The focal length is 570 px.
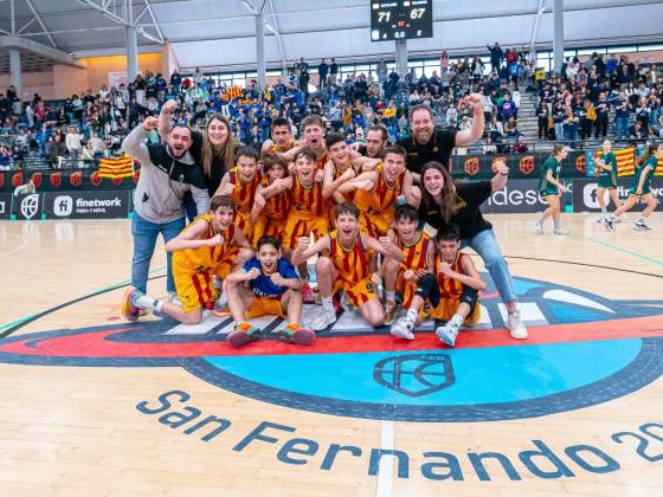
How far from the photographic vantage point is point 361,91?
21.6 meters

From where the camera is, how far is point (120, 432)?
9.11 feet

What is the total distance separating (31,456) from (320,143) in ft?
11.2

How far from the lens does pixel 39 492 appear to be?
2255mm

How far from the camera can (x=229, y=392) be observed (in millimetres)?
3240

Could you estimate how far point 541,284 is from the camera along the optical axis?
5.89 metres

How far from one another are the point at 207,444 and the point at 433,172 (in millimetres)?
2607

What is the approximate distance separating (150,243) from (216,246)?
2.63 ft

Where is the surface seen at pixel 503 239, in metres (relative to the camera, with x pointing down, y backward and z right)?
(-0.15, -9.73, 2.98)

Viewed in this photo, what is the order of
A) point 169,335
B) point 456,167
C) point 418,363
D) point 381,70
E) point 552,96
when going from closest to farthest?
point 418,363 → point 169,335 → point 456,167 → point 552,96 → point 381,70

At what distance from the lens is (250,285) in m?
4.66

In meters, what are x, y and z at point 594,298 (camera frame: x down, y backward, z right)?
(0.46, -5.18, 2.43)

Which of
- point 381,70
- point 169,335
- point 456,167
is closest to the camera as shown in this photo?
point 169,335

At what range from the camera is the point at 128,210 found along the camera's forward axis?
676 inches

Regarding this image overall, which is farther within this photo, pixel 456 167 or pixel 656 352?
pixel 456 167

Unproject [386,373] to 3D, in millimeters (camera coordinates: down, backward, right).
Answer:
(763, -3447, 337)

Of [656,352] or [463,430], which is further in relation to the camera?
[656,352]

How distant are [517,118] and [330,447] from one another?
19.9m

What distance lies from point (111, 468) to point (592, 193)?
14.4 meters

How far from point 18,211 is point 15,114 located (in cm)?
1220

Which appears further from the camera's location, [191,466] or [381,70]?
[381,70]

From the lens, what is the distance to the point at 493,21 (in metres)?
27.5

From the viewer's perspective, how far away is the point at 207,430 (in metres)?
2.77
